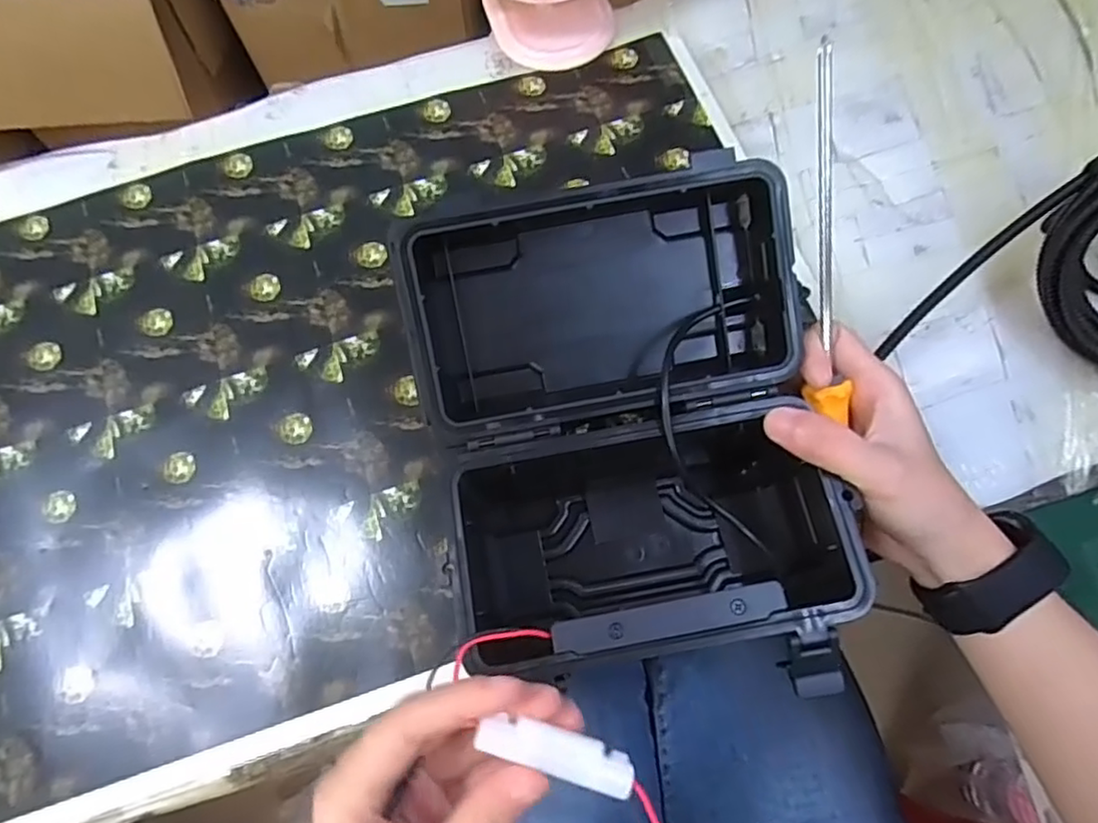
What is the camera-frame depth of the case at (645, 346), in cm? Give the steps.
Edge pixels: (700, 154), (797, 688)
True span across the line of sight: about 26.3 cm
Span in the image = sqrt((797 - 700)^2 + (688 - 154)^2) = 543 px
Focal length: about 640 px
Depth = focal length * true span / span in the image = 640 * 26.3 / 543 = 31.0 cm
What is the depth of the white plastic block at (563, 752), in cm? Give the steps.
Edge pixels: (477, 726), (635, 780)
True span across the line of sight: about 5.9 cm
Span in the image = sqrt((635 - 477)^2 + (780 - 726)^2) = 167 px
Depth = focal length * true span / span in the image = 640 * 5.9 / 167 = 22.6 cm
